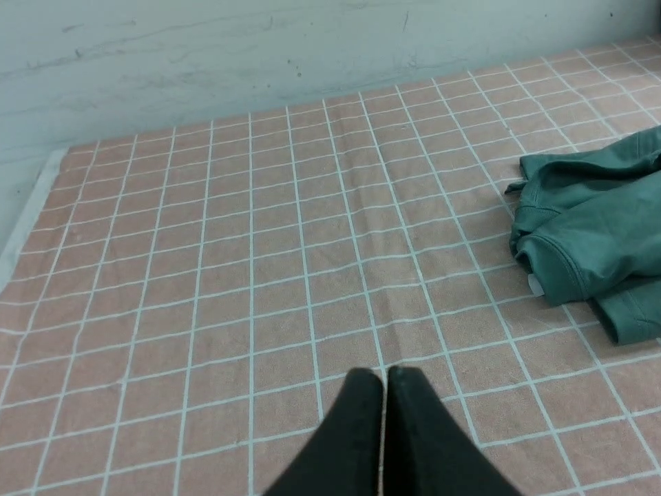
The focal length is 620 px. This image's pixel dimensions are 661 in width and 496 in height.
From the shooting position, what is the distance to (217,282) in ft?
1.805

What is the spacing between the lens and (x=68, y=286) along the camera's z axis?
58.3 centimetres

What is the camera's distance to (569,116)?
666mm

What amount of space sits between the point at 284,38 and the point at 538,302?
0.482 metres

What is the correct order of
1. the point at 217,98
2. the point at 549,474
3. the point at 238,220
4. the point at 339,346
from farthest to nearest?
the point at 217,98, the point at 238,220, the point at 339,346, the point at 549,474

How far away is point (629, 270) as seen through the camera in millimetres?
424

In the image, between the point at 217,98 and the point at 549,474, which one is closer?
the point at 549,474

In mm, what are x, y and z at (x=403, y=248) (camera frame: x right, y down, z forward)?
(64, 0, 541)

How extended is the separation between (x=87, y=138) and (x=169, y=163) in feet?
0.541

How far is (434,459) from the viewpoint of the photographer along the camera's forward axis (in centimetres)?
8.1

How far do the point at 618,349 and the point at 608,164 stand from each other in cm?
18.3

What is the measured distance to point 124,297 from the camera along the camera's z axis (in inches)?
21.95

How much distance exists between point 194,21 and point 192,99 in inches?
3.88

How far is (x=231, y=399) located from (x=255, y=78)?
482mm

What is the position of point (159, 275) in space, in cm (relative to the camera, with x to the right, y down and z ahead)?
(-15.4, 2.5, 57.2)

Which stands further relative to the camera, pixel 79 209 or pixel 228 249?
pixel 79 209

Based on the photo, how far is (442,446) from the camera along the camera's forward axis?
85 millimetres

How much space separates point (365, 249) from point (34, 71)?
0.495m

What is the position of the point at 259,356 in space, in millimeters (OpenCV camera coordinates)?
(-53, 82, 471)

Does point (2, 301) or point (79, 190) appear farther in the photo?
point (79, 190)

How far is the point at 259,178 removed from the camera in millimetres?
677

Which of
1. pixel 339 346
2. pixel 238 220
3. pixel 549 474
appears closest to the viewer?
pixel 549 474

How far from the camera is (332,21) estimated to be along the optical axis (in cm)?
76.4
